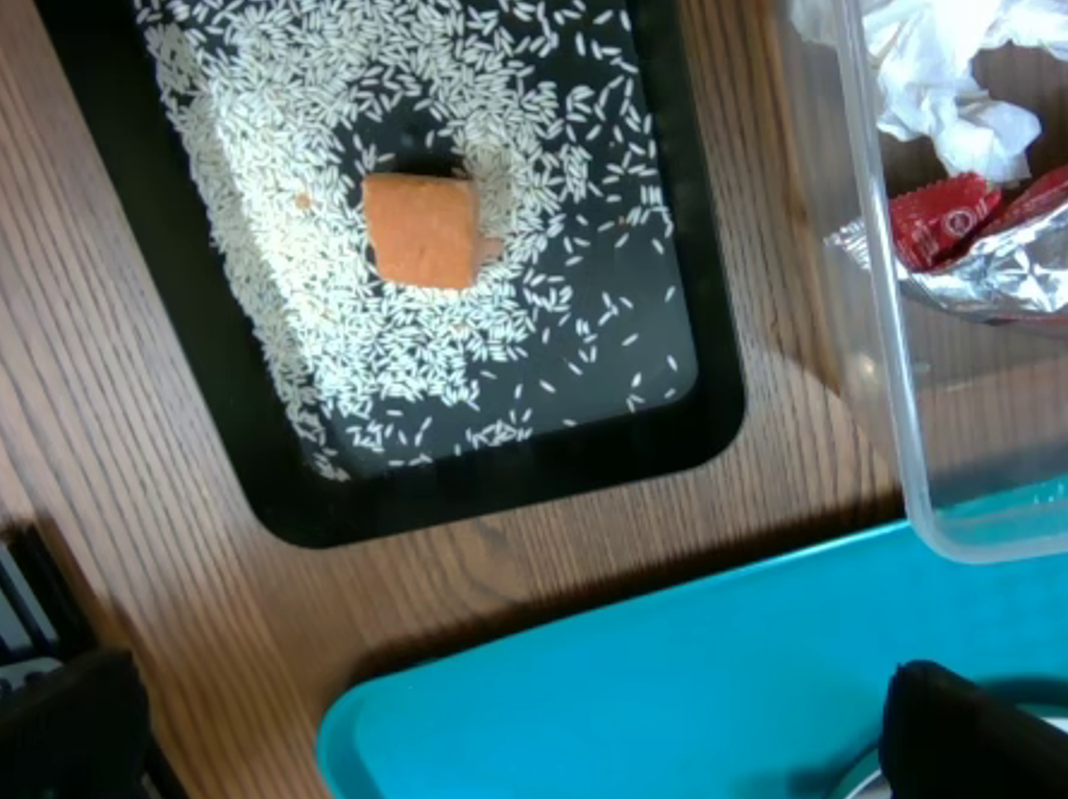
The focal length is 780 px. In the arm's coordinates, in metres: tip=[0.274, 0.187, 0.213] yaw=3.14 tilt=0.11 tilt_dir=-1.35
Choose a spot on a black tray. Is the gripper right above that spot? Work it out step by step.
Black tray: at (318, 512)
Going straight down, the gripper lands at: (528, 310)
Offset right in the picture ≈ -0.084 m
Offset up in the picture ≈ -0.081 m
Picture right, in the arm's axes = (cos(yaw), sin(yaw)) = (cos(3.14), sin(3.14)) = (-1.000, 0.002)
Picture up, in the arm's axes = (-sin(yaw), cos(yaw)) = (-0.002, -1.000)
Move = offset right · picture right + offset up · picture up = -0.084 · (-1.000, 0.002) + (-0.081) · (-0.002, -1.000) = (0.084, 0.081) m
Target = tip + move = (0.274, 0.187) + (0.084, 0.081) = (0.358, 0.268) m
Distance to move = √(0.084² + 0.081²) = 0.117 m
Lined up (within 0.02 m)? 0.117 ≥ 0.02, so no
